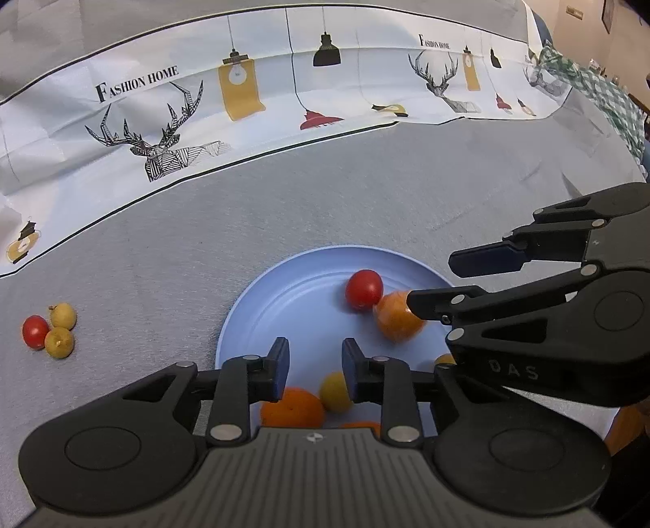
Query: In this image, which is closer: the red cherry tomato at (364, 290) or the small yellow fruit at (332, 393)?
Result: small yellow fruit
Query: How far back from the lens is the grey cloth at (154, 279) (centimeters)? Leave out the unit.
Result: 24.9
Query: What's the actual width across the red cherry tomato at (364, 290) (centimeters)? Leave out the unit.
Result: 2.9
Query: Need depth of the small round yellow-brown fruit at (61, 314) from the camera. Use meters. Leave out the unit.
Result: 0.193
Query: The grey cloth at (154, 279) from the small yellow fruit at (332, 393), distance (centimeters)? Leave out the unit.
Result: 18.6
